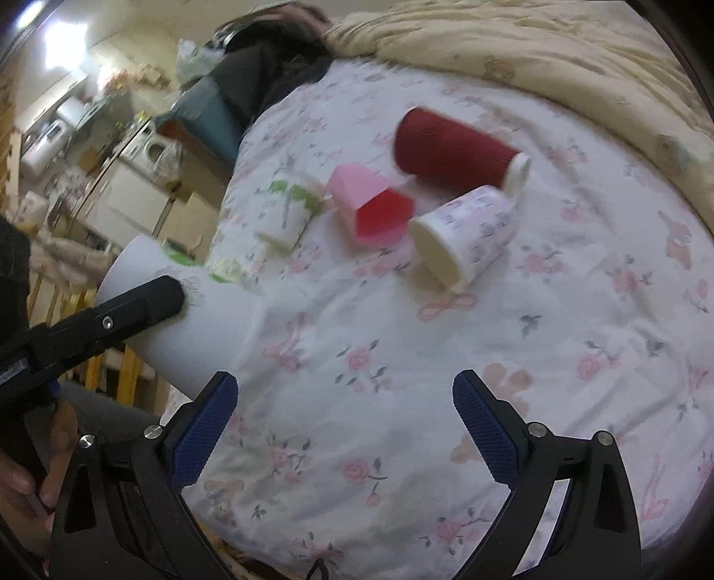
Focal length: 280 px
pixel (x=319, y=321) or the floral bed sheet at (x=490, y=358) farther away: Pixel (x=319, y=321)
Distance (the floral bed sheet at (x=490, y=358), pixel (x=228, y=438)): 0.263 m
camera range to pixel (x=228, y=438): 0.246 m
estimated depth of pixel (x=149, y=116): 1.819 m
camera range to pixel (x=372, y=176): 0.243 m
